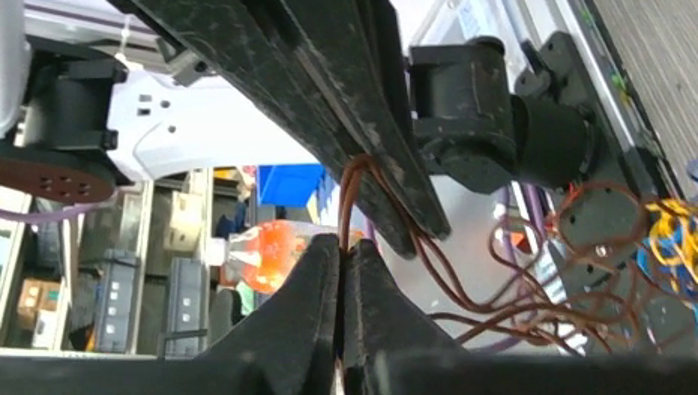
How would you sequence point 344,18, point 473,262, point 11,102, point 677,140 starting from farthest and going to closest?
1. point 473,262
2. point 677,140
3. point 11,102
4. point 344,18

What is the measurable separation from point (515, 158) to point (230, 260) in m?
0.423

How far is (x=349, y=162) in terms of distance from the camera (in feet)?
0.515

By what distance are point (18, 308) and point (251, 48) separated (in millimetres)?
3547

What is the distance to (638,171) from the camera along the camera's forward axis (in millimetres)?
424

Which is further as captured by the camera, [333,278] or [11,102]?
[11,102]

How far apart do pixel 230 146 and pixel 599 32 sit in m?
0.287

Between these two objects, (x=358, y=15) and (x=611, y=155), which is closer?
(x=358, y=15)

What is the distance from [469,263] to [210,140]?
298mm

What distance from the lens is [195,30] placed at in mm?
137

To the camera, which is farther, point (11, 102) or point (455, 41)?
point (455, 41)

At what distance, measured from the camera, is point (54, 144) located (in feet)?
1.310

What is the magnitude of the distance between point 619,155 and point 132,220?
11.372ft

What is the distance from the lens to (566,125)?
0.447 m

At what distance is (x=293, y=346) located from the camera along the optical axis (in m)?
0.081

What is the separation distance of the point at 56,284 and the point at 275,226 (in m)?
2.978

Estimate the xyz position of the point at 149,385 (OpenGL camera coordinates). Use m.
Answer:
(-0.010, -0.009, -0.033)

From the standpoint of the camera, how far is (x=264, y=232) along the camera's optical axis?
74.7cm

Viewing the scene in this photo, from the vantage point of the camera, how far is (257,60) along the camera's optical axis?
0.144 metres

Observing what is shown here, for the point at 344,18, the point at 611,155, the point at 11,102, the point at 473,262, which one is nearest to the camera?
the point at 344,18

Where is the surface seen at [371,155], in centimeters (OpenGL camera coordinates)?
(0.6, 1.0, -15.8)

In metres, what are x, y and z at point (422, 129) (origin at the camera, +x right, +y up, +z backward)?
(0.045, 0.042, -0.399)

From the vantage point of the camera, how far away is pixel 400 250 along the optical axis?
165mm
